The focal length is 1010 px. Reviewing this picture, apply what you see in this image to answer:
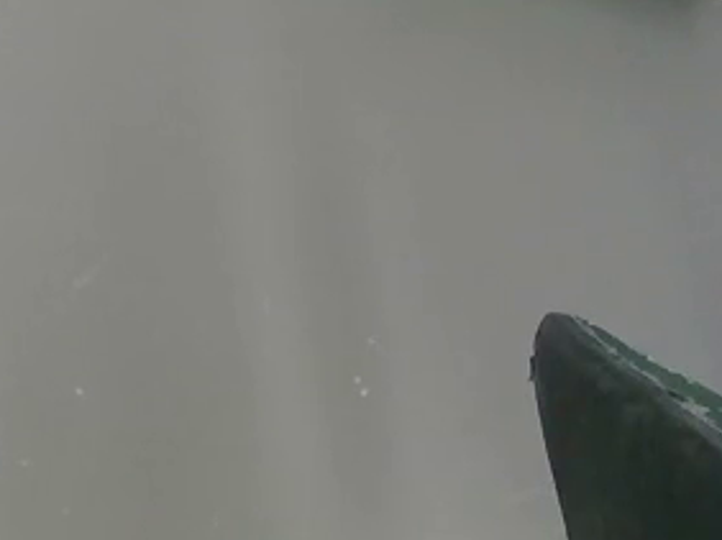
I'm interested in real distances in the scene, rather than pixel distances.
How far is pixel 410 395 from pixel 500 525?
55 mm

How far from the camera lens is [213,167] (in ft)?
1.316

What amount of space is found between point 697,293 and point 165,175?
0.679ft

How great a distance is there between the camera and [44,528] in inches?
14.92

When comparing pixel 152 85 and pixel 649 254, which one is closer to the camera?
pixel 649 254

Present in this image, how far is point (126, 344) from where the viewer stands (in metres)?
0.390

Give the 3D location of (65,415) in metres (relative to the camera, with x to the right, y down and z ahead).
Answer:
(-0.116, 0.057, 0.387)

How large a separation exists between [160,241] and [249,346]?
0.056 metres

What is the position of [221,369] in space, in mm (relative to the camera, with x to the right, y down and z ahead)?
(-54, 38, 385)

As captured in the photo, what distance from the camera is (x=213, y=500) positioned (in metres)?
0.376

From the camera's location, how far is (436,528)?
0.368 m

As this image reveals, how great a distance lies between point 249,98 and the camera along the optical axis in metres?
0.405

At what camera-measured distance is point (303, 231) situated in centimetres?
39.3

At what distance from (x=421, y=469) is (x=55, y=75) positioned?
22.1cm

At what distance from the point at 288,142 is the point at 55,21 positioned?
12.0 cm

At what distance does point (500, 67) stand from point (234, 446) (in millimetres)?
179

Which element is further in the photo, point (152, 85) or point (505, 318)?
point (152, 85)

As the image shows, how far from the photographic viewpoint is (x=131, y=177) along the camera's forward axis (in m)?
0.403

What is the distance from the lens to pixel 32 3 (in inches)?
16.65

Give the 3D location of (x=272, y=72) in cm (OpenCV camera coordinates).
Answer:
(-3.7, -8.1, 40.7)
